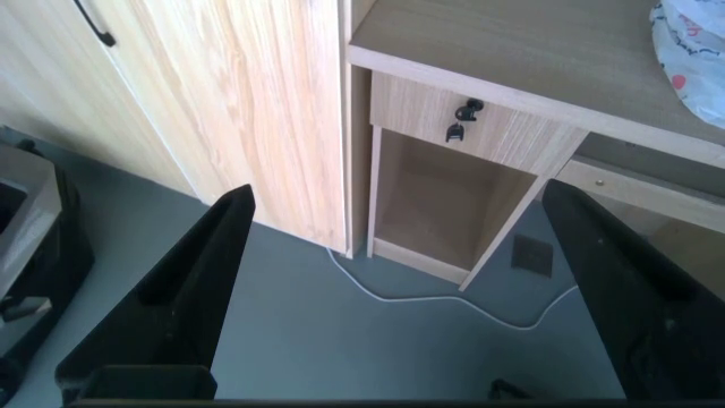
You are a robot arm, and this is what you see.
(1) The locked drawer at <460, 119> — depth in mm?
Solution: roughly 484 millimetres
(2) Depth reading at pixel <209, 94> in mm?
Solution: roughly 611 millimetres
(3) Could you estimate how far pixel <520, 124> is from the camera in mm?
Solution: roughly 487 millimetres
